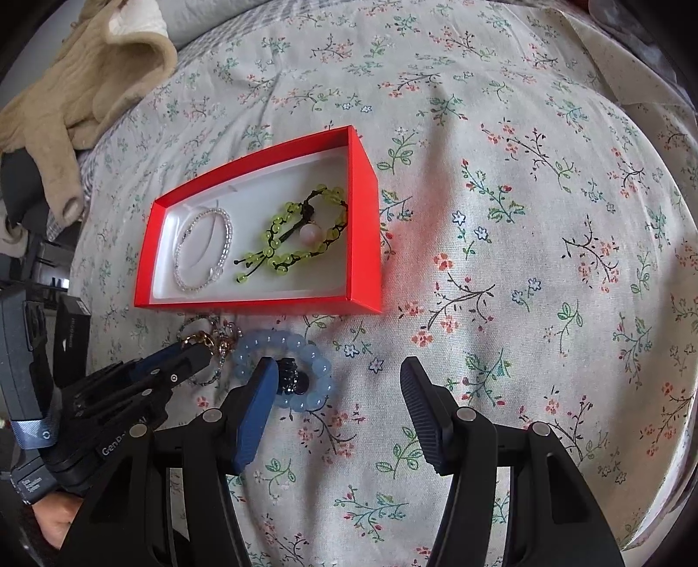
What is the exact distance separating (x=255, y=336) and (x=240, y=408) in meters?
0.10

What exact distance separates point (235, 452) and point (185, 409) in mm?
178

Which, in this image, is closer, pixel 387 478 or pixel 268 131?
pixel 387 478

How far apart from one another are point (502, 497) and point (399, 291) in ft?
0.50

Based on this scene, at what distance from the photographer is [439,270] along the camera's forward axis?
14.9 cm

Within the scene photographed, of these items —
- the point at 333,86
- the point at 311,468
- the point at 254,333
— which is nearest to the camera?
the point at 311,468

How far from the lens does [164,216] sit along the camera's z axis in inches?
7.47

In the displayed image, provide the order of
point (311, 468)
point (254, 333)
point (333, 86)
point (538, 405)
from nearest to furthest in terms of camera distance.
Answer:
point (538, 405) < point (311, 468) < point (254, 333) < point (333, 86)

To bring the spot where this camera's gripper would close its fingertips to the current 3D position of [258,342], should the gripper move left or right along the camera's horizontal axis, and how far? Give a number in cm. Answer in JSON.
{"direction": "left", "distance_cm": 5.9}

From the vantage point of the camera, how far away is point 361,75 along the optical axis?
20.7 centimetres

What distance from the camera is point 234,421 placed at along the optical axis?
74 millimetres

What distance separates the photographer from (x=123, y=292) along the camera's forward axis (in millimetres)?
252

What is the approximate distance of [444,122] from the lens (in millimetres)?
163

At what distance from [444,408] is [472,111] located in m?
0.21

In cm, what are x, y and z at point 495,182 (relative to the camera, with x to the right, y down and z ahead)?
(10.5, -7.7, 15.0)

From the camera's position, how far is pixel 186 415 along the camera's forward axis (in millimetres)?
193

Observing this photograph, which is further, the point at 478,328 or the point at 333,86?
the point at 333,86

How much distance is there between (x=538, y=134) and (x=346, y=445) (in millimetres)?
267

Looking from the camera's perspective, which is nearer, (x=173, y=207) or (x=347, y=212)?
(x=347, y=212)

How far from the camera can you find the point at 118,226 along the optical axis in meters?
0.29

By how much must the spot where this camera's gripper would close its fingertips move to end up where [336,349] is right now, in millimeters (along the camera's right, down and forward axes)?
(-4, -3, 35)

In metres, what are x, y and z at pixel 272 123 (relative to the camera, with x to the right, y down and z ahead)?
(-0.067, -0.167, 0.216)

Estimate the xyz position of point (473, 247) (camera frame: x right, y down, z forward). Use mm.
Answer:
(81, -29, 149)

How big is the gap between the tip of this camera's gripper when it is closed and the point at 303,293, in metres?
0.04

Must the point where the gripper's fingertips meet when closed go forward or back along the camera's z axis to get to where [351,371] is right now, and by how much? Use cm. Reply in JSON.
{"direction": "forward", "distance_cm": 3.1}

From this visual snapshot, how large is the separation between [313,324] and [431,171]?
0.13 meters

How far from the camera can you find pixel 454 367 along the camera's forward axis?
0.469ft
